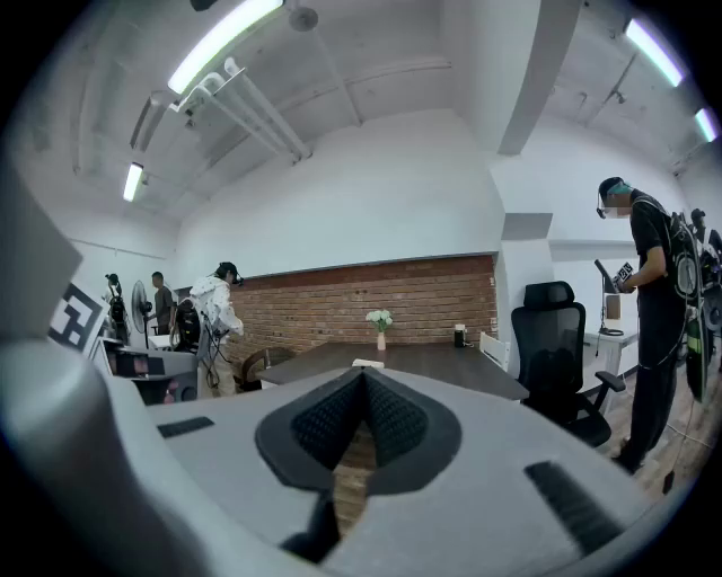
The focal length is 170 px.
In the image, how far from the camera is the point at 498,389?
47.0 centimetres

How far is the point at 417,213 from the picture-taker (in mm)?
1207

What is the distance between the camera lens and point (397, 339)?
130.5 cm

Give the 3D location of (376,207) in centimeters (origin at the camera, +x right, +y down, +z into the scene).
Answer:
(11.3, -61.7, 131.5)

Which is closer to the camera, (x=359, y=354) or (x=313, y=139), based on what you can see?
(x=359, y=354)

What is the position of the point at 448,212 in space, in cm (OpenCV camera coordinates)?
(63.8, -53.1, 113.4)

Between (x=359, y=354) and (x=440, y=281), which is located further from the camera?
(x=440, y=281)

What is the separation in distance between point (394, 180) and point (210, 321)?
1801mm

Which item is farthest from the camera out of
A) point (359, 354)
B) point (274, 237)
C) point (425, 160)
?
point (274, 237)

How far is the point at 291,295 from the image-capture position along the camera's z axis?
1.67m

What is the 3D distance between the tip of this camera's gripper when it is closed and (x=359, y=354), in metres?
1.07

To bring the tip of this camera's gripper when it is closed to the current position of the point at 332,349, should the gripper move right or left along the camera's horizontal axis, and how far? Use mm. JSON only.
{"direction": "left", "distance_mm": 216}

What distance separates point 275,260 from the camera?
1.60 m

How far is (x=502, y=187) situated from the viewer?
841mm

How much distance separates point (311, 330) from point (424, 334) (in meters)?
1.01

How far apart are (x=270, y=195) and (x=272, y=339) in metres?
1.67

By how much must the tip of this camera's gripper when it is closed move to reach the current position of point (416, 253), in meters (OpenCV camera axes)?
(0.400, -0.276, 1.083)

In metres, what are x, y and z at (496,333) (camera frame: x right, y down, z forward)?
(1.018, 0.373, 1.071)

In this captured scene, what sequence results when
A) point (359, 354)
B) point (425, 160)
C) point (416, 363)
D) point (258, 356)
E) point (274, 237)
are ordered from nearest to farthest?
point (416, 363), point (359, 354), point (425, 160), point (258, 356), point (274, 237)

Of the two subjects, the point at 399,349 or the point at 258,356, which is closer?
the point at 399,349

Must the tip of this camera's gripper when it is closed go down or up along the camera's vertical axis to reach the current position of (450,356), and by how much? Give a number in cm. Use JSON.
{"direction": "down", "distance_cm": 37.4}

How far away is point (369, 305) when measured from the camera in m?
1.41

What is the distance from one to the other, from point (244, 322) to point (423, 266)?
2158mm

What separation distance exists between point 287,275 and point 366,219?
1004 mm

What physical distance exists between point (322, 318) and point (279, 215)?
117.9 cm

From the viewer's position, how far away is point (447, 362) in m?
0.82

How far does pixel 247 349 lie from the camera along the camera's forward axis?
1829 mm
